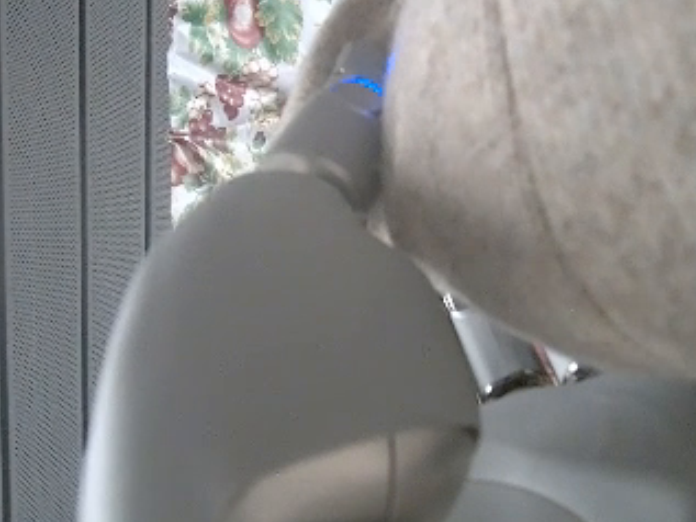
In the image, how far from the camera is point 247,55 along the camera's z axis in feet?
2.276

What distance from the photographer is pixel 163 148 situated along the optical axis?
5.183 ft

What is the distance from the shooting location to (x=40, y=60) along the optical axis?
1267mm

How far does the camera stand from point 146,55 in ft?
4.947

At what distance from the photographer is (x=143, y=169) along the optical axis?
4.987 ft

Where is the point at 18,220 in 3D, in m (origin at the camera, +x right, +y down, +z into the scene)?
(-0.786, -0.089, 1.248)

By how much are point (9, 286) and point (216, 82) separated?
852mm

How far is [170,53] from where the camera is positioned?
75.0cm

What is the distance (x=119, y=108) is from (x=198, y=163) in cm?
87.6

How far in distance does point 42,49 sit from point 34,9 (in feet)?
0.267

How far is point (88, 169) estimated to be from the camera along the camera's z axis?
1.386m

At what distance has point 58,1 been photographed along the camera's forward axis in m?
1.296

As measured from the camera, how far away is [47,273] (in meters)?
1.305

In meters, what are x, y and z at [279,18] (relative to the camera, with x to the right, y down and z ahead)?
(-0.086, -0.294, 0.657)

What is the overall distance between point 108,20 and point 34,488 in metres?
1.149

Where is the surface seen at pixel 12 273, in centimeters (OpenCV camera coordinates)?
(-79.6, 2.7, 123.8)

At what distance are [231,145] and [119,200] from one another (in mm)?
916

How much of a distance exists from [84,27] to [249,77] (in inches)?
36.16
